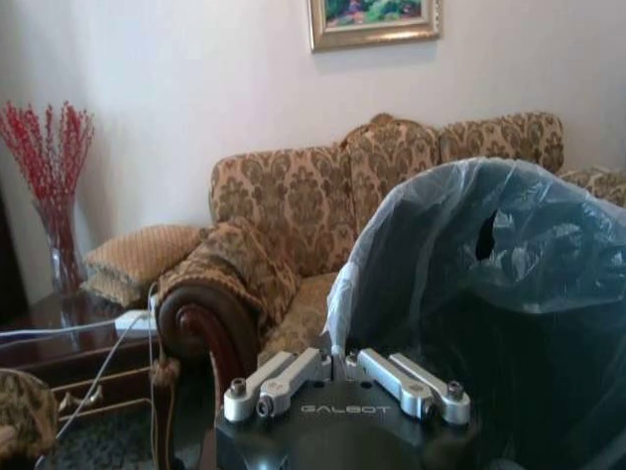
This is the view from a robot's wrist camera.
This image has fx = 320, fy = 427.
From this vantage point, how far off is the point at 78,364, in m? Relative to the camera, the point at 78,364 sits at a depth of 1.197 metres.
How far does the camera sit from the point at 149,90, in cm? The estimated depth of the point at 149,90 from the camera is 186.8 centimetres.
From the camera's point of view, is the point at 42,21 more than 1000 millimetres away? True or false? true
